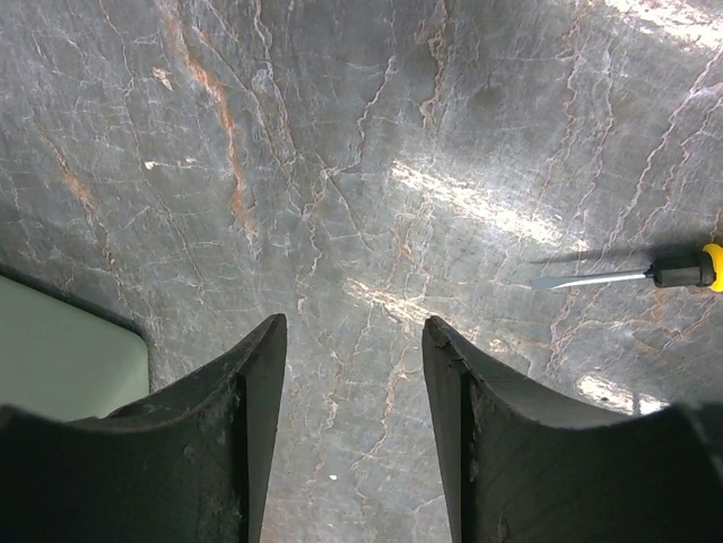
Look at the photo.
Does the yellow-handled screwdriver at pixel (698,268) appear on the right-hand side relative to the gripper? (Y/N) Y.
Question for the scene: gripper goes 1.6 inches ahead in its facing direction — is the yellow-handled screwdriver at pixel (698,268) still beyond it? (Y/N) N.
